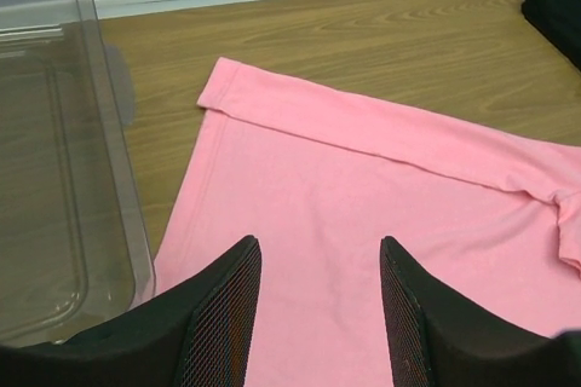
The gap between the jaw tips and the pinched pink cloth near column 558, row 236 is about 406mm.
